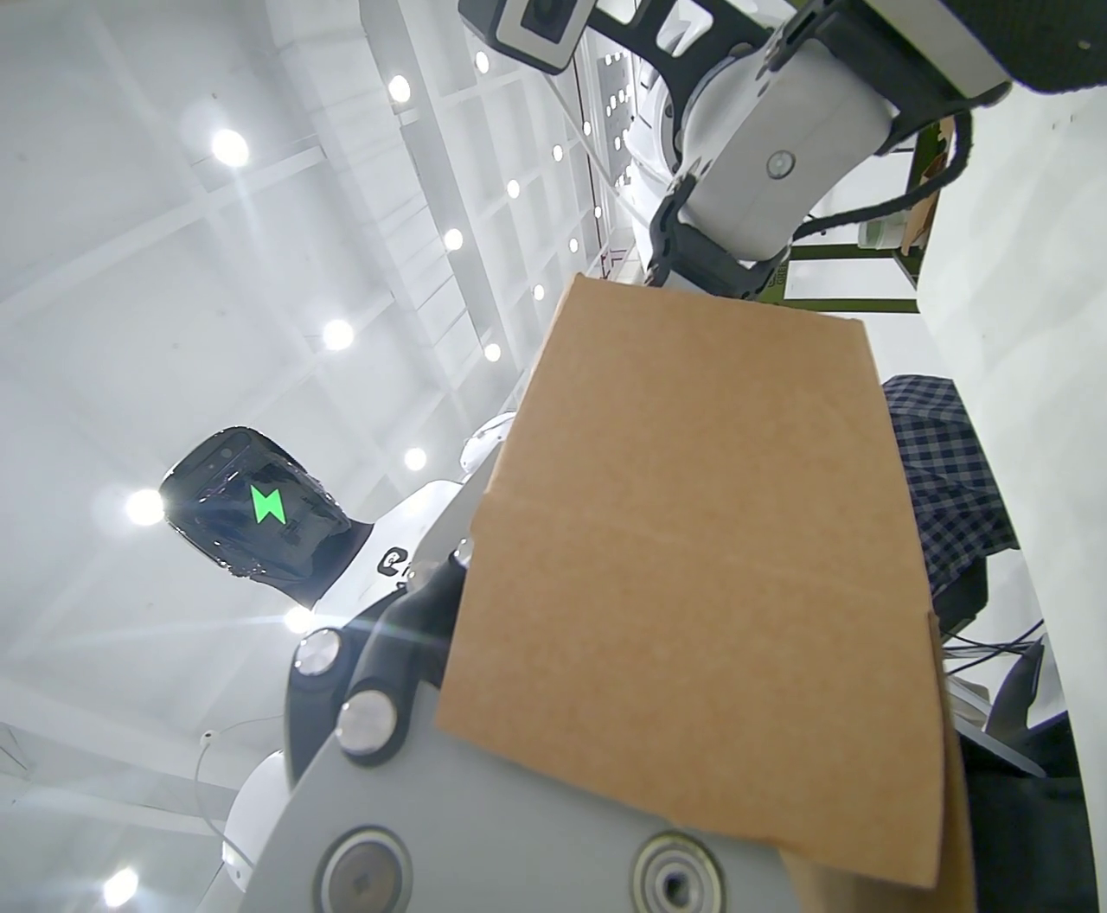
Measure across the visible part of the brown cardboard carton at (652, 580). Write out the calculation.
Actual size ≈ 7.3 cm
Opposite edges: (476, 548), (931, 633)
Apparent size = sqrt((931 - 476)^2 + (633 - 548)^2) = 463 px
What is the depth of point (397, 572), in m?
0.400
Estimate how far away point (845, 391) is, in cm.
8.7
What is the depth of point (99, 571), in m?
2.631
